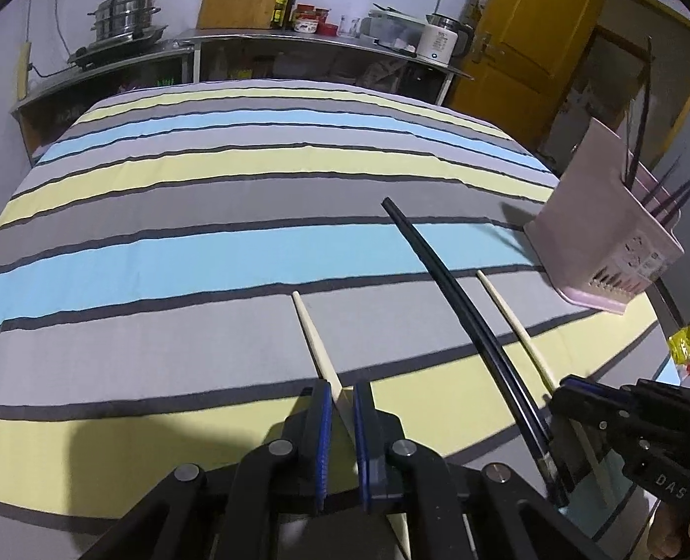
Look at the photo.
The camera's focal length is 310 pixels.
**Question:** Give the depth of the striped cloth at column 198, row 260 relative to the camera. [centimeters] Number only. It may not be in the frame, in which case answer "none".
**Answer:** 15.3

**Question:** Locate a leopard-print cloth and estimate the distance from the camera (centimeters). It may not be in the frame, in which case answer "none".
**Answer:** none

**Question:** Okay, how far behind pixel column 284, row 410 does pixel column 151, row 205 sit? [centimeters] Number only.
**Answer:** 5.6

